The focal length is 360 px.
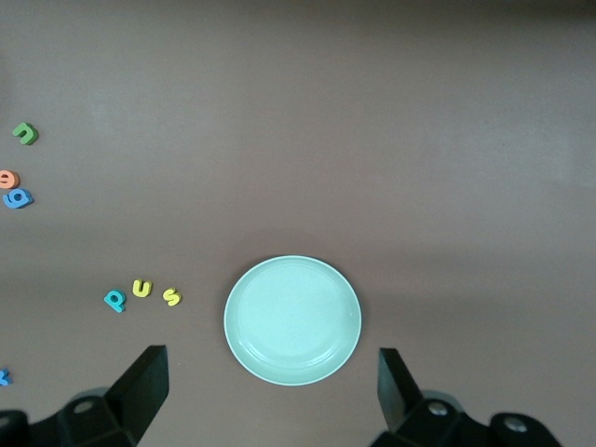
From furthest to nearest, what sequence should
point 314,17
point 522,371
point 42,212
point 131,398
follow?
1. point 522,371
2. point 42,212
3. point 314,17
4. point 131,398

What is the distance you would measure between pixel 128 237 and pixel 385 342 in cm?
41.5

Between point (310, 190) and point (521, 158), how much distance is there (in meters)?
0.308

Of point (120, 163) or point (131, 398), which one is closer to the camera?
point (131, 398)

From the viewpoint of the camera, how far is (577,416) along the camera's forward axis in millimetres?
571

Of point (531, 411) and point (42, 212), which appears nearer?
point (42, 212)

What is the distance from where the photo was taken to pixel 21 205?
505 millimetres

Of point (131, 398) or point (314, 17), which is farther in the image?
point (314, 17)

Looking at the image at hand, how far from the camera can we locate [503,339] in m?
0.552

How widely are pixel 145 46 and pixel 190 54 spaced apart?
0.202ft

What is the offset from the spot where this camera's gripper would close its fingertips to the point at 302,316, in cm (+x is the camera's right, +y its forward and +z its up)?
(1.4, 37.4, -7.6)

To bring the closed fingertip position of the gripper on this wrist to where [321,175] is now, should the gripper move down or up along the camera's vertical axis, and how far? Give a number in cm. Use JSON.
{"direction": "up", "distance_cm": 13.0}

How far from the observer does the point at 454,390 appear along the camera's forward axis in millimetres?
563

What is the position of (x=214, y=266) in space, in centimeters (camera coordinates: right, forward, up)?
(-12.6, 53.1, -6.2)

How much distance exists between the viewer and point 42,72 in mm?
489

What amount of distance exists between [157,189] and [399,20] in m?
0.410

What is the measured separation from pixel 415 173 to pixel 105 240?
46.0cm

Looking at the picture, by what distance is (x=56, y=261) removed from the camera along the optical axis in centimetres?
52.7

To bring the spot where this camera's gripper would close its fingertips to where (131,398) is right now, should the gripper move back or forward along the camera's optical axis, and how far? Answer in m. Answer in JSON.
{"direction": "back", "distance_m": 0.047}

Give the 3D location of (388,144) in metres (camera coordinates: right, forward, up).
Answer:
(0.125, 0.510, 0.114)

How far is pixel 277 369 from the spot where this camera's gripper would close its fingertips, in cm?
41.1

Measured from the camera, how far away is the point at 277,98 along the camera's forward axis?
19.63 inches

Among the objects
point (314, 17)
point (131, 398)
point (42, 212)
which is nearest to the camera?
point (131, 398)

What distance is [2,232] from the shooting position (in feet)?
1.704

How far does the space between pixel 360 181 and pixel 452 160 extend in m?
0.134

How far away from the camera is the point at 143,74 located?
1.614 feet

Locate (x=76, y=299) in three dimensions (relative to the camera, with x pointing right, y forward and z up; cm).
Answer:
(-33.5, 53.5, -11.2)
